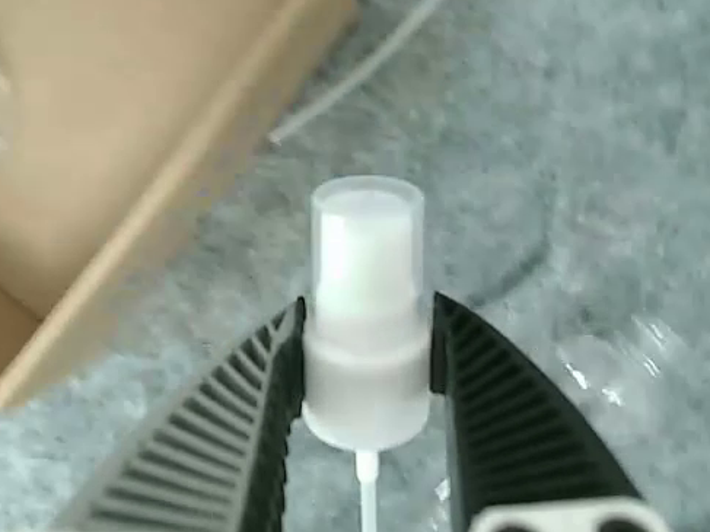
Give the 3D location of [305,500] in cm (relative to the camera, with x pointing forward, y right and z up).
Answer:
(23.4, -1.7, -8.2)

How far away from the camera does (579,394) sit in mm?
213

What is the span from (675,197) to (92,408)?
0.680ft

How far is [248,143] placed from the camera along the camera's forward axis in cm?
19.8

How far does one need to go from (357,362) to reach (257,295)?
0.370 feet

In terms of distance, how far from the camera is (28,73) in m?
0.21

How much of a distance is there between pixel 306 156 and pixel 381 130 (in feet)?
0.08

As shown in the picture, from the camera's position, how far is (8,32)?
211 millimetres

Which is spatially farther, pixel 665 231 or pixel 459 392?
pixel 665 231

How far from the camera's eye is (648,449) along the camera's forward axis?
0.21 m

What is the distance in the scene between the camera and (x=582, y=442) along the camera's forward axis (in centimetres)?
9.2

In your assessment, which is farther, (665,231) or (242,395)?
(665,231)

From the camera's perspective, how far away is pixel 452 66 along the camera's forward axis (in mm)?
197

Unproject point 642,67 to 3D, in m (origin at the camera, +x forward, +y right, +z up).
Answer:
(0.190, 0.086, 0.059)

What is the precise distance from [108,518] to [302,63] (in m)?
0.14

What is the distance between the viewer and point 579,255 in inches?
8.01

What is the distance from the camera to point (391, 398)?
0.386ft

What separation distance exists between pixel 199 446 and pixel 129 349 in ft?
0.48

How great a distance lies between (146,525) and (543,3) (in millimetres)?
173

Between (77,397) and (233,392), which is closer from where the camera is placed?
(233,392)

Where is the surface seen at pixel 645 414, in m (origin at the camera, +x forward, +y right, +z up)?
(0.211, 0.095, -0.049)
